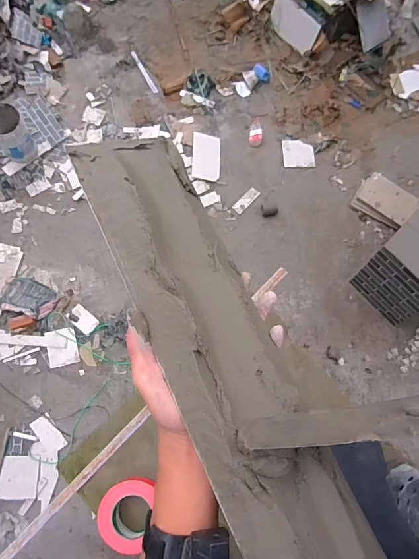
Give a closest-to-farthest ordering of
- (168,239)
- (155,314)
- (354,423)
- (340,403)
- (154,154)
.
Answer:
(354,423), (155,314), (168,239), (154,154), (340,403)

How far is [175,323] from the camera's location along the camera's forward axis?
1.093 ft

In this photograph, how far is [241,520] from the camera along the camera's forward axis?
276 mm

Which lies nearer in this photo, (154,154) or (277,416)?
(277,416)

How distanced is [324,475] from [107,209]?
0.33 metres

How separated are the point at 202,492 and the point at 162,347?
14.0 centimetres

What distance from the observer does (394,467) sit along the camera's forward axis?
0.69 metres

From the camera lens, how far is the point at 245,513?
10.84 inches

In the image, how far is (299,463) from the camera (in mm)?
297

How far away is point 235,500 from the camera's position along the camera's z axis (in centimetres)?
27.9

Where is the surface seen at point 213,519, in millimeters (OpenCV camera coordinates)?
(3, 220, 310)

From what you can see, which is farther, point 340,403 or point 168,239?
point 340,403

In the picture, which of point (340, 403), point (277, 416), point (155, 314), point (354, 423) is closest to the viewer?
point (354, 423)

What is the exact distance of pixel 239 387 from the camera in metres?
0.33

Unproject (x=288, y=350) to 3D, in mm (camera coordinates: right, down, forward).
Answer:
(182, 167, 844)

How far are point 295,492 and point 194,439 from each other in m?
0.10

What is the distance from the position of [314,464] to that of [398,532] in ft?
1.04

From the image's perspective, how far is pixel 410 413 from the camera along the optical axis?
26.8cm

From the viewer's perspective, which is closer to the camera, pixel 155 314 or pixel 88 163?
pixel 155 314

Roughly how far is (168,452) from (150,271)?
17.2cm

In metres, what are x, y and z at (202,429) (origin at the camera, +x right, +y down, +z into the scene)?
(-0.006, 0.128, 0.301)

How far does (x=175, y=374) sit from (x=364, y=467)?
1.462 feet

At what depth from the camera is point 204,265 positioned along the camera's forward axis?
0.38 metres
